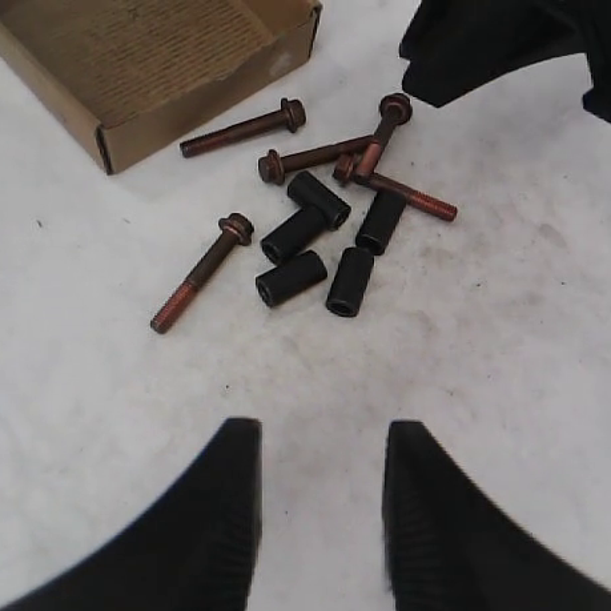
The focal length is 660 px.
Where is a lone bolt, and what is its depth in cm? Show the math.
Pixel: (200, 273)
Edges: (150, 322), (246, 218)
Apparent size = sqrt((246 - 150)**2 + (322 - 218)**2) = 142 px
Real size ~ 7.2 cm
Depth = focal length * real size / apparent size = 660 * 7.2 / 142 = 33.5 cm
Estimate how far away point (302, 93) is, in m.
0.400
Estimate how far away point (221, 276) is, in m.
0.341
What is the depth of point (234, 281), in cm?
34.1
